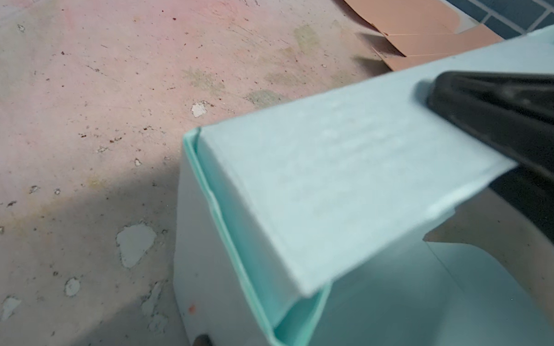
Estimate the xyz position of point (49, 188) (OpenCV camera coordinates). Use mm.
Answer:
(-118, 8, 145)

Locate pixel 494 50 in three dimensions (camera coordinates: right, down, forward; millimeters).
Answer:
(84, -45, 135)

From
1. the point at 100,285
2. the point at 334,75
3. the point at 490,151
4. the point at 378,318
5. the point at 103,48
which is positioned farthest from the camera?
the point at 334,75

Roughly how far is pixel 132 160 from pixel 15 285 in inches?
3.12

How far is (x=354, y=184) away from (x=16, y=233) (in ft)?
0.50

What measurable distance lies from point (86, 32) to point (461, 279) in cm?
30.6

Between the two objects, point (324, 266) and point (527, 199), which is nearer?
point (324, 266)

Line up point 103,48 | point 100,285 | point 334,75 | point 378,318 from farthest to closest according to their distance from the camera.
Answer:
point 334,75, point 103,48, point 378,318, point 100,285

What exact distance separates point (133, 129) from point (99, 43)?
8.5cm

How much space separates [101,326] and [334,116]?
123 mm

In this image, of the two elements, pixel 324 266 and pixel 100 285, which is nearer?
pixel 324 266

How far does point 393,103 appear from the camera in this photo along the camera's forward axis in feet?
0.30

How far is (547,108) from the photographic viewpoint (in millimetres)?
87

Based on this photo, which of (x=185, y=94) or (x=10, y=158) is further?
(x=185, y=94)

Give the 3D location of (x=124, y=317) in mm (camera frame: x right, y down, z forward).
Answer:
(-68, 59, 129)

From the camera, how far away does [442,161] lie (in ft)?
0.25

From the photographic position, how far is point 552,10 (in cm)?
56.0

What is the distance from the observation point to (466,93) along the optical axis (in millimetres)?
90

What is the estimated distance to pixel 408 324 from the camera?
18.0 cm

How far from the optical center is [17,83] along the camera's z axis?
0.561 ft

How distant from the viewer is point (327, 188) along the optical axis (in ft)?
0.21

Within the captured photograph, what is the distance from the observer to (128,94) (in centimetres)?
19.8

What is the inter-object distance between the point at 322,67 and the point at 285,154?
0.846 ft
